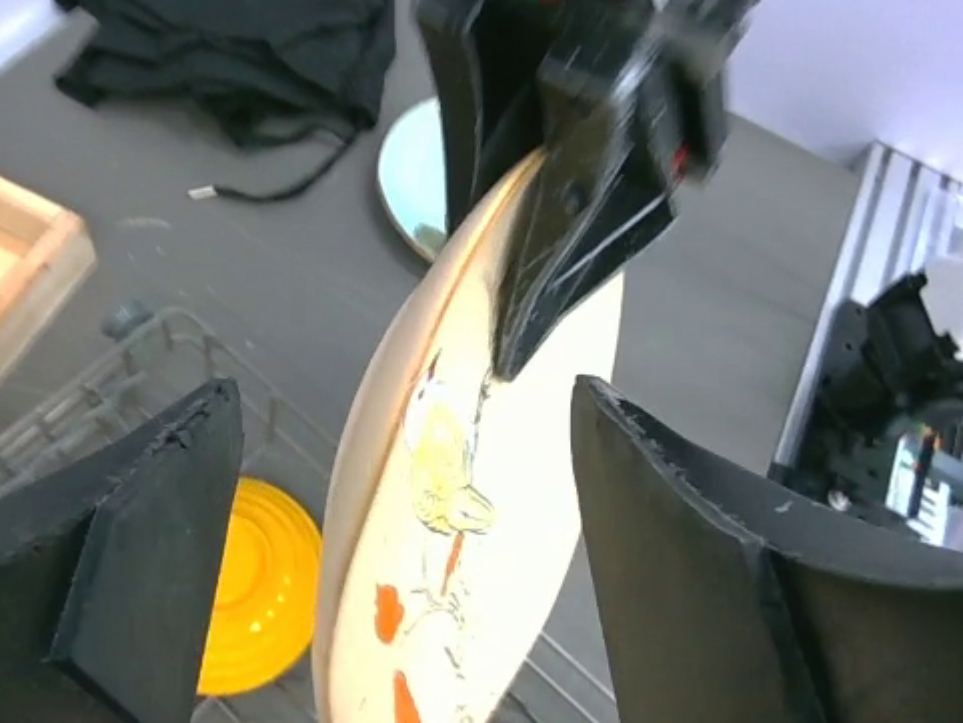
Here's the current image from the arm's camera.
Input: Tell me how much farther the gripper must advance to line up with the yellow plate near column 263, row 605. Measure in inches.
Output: It's 2.6 inches.
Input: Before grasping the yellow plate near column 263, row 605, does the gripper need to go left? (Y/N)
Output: Y
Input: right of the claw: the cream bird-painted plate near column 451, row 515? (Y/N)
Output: Y
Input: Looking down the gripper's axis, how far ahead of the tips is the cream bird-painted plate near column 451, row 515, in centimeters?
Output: About 2.7 centimeters along the axis.
